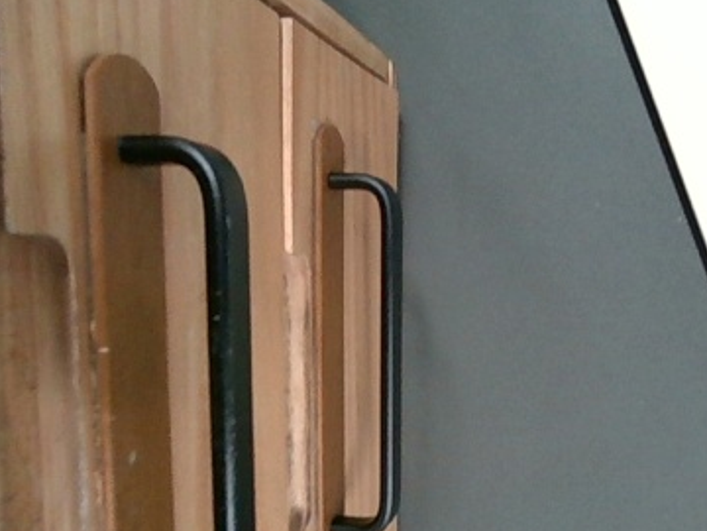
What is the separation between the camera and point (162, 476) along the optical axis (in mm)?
221

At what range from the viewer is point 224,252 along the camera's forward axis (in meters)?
0.199

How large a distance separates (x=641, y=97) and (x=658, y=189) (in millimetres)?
53

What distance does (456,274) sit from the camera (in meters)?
0.463

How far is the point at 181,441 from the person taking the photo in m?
0.231

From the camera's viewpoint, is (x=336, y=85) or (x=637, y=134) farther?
(x=637, y=134)

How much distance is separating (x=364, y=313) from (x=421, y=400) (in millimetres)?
101

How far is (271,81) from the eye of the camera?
0.309m

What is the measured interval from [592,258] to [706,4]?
0.151 meters

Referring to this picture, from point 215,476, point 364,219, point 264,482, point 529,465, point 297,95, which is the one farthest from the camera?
point 529,465

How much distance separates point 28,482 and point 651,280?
35.1 centimetres

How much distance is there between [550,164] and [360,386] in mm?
173

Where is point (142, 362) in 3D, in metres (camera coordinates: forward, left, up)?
(0.215, 0.058, -0.027)

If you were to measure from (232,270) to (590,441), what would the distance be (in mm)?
312

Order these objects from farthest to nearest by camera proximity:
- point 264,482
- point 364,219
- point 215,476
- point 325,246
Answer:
point 364,219, point 325,246, point 264,482, point 215,476

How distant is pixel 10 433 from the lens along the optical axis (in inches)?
6.87

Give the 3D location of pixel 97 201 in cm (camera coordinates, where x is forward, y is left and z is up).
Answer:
(20.0, 6.4, 1.6)

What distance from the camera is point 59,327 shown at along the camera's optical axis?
19.1 cm

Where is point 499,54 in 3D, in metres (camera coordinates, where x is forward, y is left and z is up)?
(0.449, -0.086, 0.124)

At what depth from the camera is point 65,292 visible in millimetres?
194

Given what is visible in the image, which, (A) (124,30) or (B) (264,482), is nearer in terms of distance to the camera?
(A) (124,30)

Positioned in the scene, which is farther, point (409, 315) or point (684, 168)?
point (409, 315)

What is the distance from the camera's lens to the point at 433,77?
46.4 centimetres
